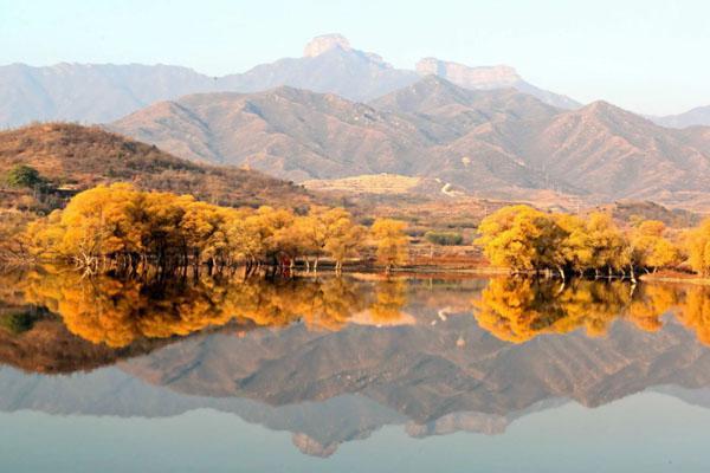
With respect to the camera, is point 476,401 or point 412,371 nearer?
point 476,401

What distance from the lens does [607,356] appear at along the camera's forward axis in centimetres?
5372

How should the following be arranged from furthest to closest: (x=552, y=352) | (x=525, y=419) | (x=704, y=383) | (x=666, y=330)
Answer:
(x=666, y=330)
(x=552, y=352)
(x=704, y=383)
(x=525, y=419)

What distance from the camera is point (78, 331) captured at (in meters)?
52.3

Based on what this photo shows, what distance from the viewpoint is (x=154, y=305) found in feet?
222

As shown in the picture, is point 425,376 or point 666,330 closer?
point 425,376

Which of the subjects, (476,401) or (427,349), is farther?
(427,349)

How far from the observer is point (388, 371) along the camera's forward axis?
4766 cm

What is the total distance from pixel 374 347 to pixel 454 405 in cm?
1728

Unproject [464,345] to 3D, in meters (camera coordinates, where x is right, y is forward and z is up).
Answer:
(7.61, 57.72, -7.61)

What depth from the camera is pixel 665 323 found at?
2766 inches

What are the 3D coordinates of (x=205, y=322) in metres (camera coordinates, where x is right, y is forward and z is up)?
(-10.91, 60.53, -6.25)

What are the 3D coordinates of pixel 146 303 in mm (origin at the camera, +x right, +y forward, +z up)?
(-17404, 69188, -5571)

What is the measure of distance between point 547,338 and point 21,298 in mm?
44093

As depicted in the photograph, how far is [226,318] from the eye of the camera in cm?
6341

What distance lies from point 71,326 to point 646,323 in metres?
45.9

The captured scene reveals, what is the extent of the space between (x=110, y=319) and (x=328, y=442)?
30.8 m

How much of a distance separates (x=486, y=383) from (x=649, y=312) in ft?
128

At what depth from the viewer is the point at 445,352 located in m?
55.6

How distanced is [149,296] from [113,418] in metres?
42.5

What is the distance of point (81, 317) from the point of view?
192 feet

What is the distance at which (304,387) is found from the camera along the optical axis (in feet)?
139

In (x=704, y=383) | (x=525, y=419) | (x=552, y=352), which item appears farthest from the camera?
(x=552, y=352)
